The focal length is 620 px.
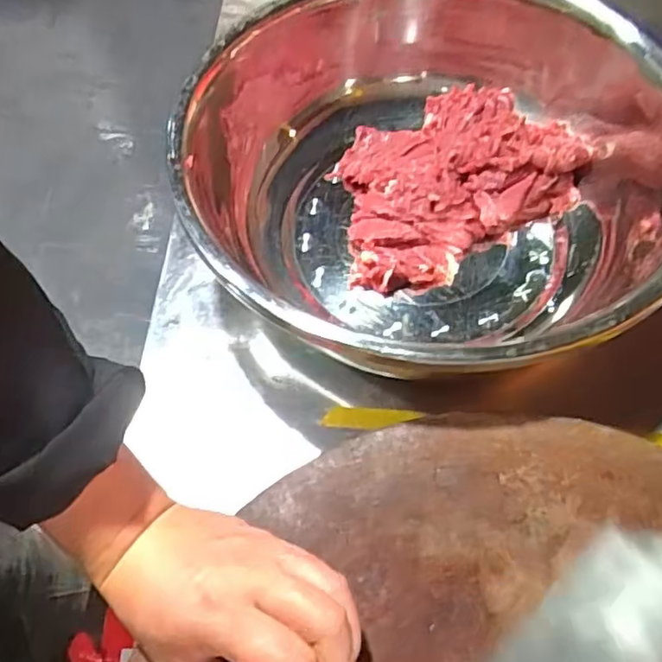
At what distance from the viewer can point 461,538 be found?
361mm

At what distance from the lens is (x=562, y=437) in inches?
15.22

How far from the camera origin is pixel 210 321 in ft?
1.761

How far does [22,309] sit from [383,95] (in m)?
0.425

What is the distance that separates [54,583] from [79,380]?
16.90 inches

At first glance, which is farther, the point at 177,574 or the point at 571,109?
the point at 571,109

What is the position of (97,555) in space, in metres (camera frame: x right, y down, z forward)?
(-0.116, 0.111, 0.309)

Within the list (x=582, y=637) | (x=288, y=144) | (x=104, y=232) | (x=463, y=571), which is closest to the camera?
(x=582, y=637)

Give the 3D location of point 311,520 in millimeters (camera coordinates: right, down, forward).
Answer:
(-12, 113, 370)

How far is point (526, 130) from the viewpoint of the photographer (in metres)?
0.570

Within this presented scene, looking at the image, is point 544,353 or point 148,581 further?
point 544,353

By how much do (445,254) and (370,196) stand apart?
0.092 metres

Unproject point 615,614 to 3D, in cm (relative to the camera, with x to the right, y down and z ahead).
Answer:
(14.2, 14.1, 31.0)

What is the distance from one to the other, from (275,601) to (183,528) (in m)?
0.069

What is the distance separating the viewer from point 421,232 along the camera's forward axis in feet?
1.755

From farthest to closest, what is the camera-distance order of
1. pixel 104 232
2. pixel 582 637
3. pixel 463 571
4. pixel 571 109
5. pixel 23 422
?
pixel 104 232, pixel 571 109, pixel 463 571, pixel 582 637, pixel 23 422

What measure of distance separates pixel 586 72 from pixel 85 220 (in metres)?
1.408

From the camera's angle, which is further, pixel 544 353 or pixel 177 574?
pixel 544 353

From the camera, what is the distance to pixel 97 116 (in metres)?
1.761

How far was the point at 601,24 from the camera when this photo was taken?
0.546m

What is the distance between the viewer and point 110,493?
30.9 centimetres

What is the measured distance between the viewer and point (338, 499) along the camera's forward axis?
376 mm

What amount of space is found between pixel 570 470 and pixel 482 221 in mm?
248
